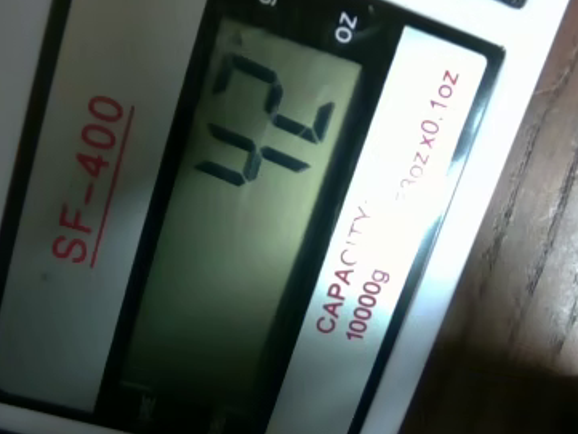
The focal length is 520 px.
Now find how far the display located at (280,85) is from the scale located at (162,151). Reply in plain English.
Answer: That's roughly 0.018 m.
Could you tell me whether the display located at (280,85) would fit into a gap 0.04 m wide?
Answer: yes
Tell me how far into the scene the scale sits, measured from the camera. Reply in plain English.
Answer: The depth is 0.070 m.
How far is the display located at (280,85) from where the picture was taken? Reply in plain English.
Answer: I'd say 0.070 m.
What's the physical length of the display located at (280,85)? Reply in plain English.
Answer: My estimate is 0.053 m.
